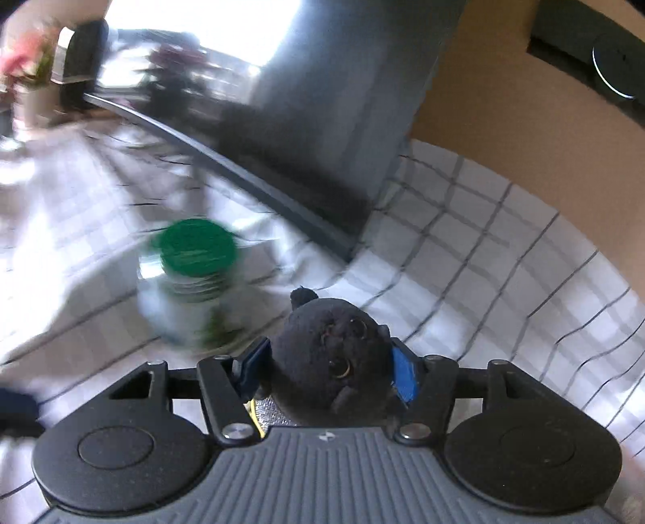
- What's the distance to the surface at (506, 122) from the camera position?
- ~20.3 centimetres
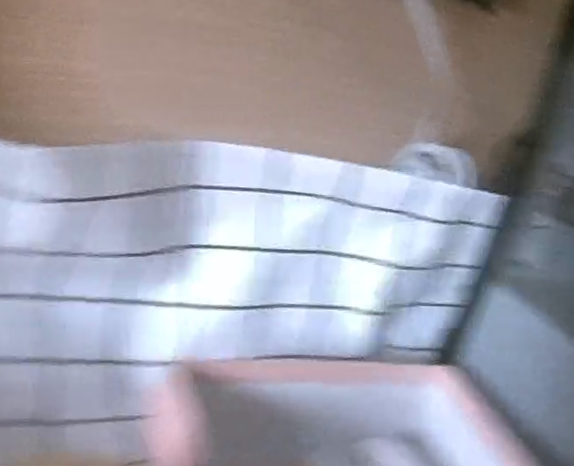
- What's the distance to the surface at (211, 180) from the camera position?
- ~40.5 centimetres
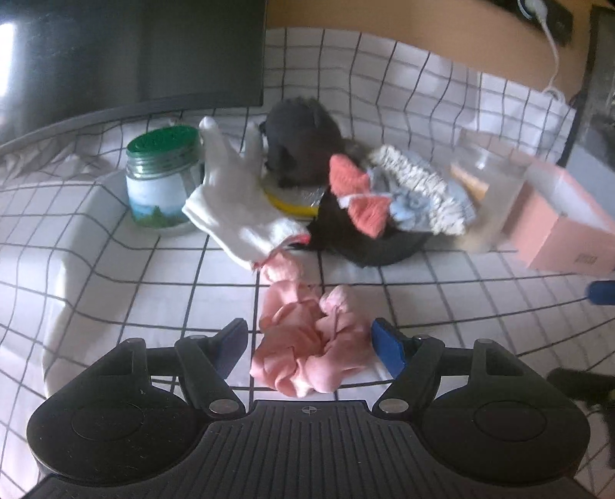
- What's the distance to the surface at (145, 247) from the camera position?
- ~21.6 centimetres
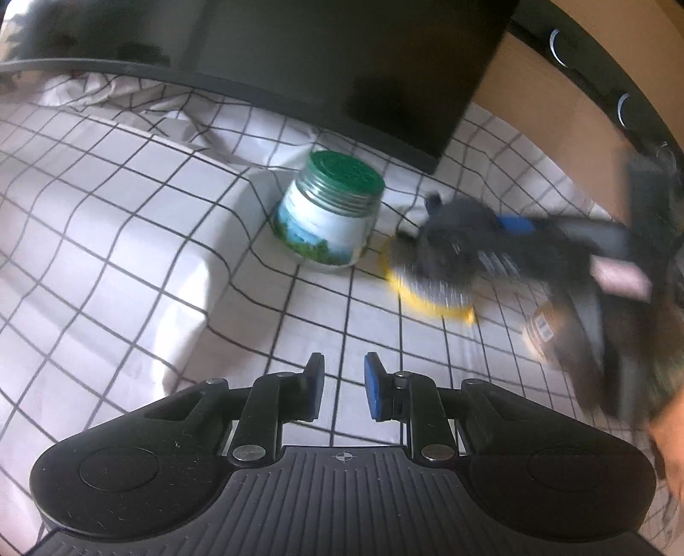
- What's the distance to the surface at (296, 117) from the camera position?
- ~28.0 centimetres
